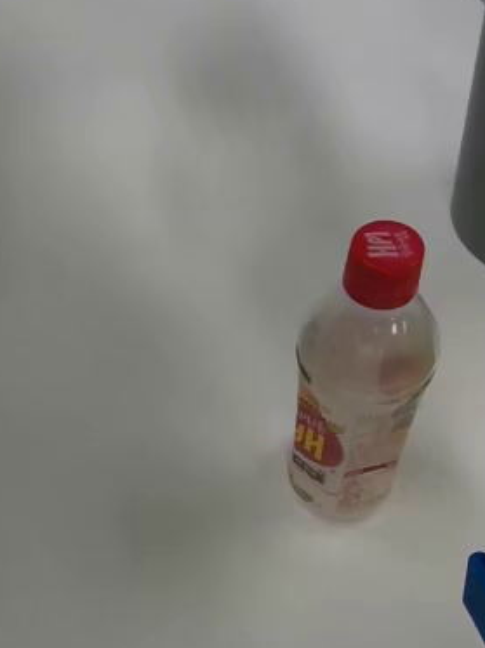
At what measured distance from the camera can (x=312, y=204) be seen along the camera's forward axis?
607 mm

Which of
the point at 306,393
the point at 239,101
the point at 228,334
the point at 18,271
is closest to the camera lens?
the point at 306,393

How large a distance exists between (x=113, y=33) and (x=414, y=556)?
647 millimetres

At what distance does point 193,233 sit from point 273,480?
23.6cm

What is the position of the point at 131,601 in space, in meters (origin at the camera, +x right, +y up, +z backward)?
(-0.066, -0.165, -0.391)

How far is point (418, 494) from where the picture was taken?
43.6 centimetres

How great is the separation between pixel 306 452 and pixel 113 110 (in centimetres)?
45.3

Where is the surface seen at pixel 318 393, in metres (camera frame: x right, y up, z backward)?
(0.036, -0.034, -0.327)

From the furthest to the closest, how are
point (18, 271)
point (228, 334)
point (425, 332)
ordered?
point (18, 271) > point (228, 334) > point (425, 332)

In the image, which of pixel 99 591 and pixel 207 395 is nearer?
pixel 99 591

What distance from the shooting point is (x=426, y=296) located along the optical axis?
0.540 m

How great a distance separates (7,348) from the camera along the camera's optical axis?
50.6cm

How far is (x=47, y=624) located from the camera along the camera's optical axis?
38.0 centimetres

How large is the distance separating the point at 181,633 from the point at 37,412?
0.183 metres

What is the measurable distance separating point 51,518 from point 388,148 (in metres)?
0.446

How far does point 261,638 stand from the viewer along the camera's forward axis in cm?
38.0

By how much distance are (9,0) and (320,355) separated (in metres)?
0.724

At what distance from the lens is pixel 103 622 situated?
0.383 metres

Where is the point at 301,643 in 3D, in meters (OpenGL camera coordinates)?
(0.034, -0.183, -0.378)

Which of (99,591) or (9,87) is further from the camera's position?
(9,87)

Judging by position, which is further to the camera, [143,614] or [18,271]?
[18,271]

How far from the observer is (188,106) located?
2.288 feet

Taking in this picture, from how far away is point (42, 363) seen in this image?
49.7 centimetres
